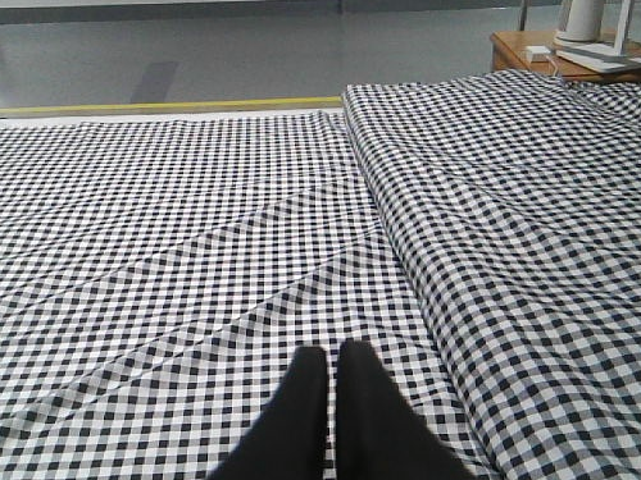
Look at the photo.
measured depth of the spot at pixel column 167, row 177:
48.0 inches
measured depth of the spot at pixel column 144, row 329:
32.5 inches
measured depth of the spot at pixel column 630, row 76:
65.7 inches
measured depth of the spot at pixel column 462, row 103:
50.4 inches
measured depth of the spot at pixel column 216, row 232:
40.7 inches
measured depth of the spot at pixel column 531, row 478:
21.1 inches
